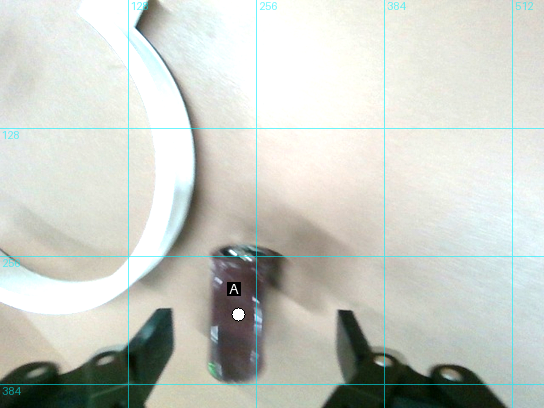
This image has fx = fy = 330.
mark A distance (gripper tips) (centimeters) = 1.5
